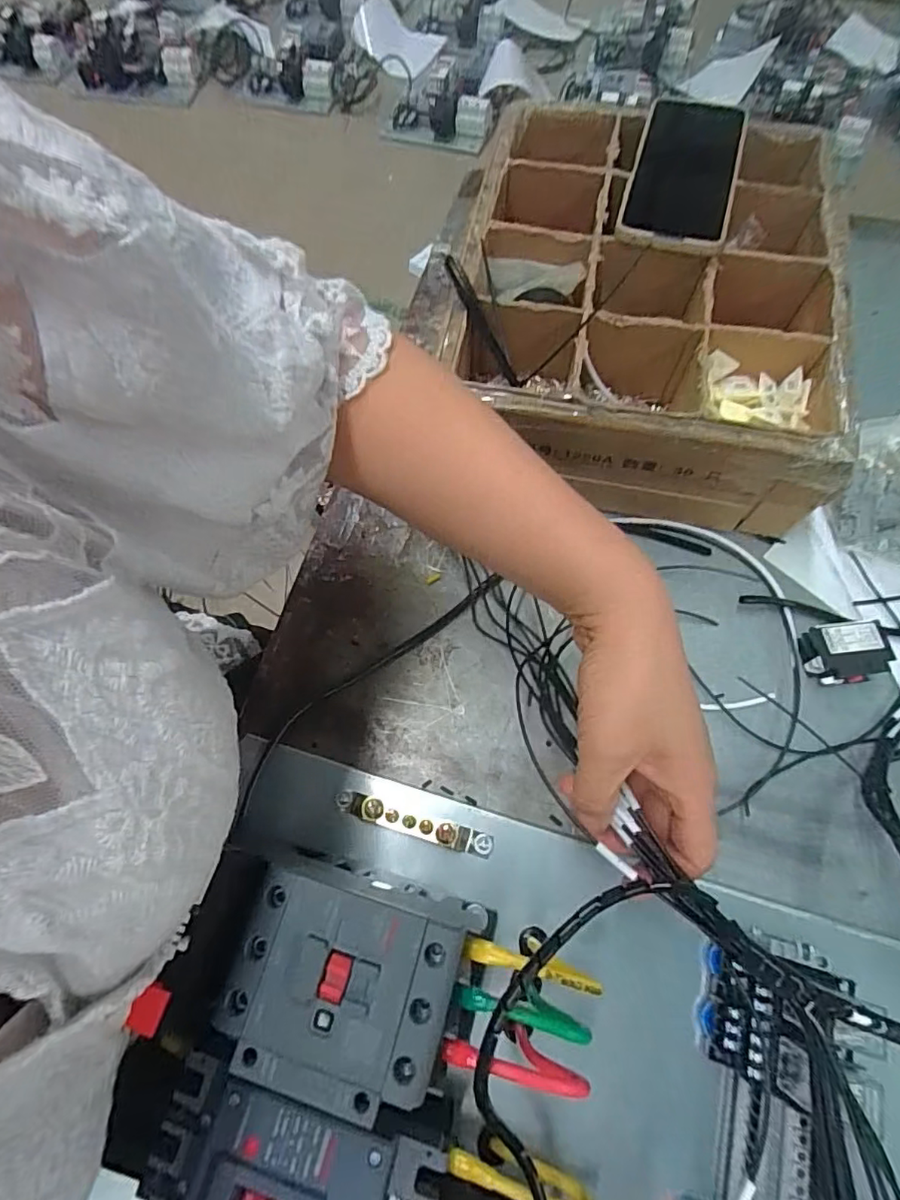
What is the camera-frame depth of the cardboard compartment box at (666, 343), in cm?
45.4
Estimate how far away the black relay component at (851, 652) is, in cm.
38.7
